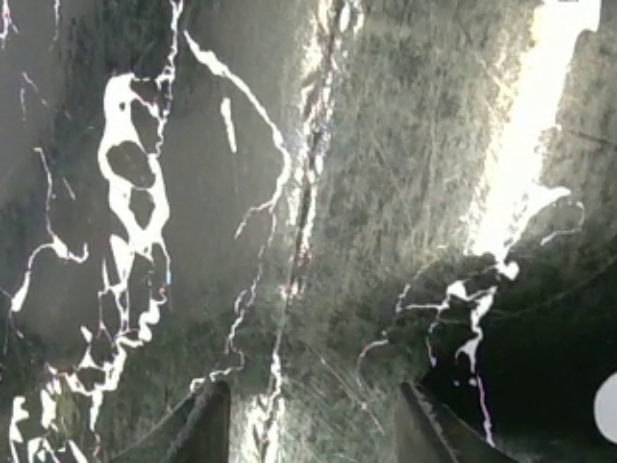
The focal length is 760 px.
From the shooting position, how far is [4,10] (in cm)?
20.3

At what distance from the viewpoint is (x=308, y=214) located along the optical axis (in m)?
0.15

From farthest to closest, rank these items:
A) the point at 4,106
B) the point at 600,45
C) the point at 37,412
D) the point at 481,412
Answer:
the point at 37,412
the point at 4,106
the point at 481,412
the point at 600,45

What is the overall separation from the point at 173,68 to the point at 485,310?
0.09 metres

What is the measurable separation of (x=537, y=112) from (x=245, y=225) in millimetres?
70

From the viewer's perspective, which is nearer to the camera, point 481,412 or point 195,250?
point 481,412

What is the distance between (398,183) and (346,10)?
0.03m

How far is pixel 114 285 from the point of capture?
0.20 m

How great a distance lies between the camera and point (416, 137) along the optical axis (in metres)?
0.14

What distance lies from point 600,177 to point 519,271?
0.02 meters

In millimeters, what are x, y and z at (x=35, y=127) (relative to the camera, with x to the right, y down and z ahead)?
(-73, -28, 207)

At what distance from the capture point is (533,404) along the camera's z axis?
0.13m

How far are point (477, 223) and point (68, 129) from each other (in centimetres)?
11.5

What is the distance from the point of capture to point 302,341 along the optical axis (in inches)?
6.46

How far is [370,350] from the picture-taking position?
0.15 meters

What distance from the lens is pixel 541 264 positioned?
0.13 metres

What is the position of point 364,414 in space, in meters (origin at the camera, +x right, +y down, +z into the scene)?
(0.012, 0.039, 0.158)

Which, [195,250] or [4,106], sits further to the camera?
[4,106]

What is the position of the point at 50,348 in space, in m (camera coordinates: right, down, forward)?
(-0.079, 0.036, 0.229)

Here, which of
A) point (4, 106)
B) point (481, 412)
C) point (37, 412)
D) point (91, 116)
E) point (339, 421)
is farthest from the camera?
point (37, 412)

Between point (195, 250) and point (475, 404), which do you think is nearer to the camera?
point (475, 404)

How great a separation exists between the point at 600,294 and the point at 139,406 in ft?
0.44

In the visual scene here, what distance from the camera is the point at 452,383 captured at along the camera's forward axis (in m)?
0.14
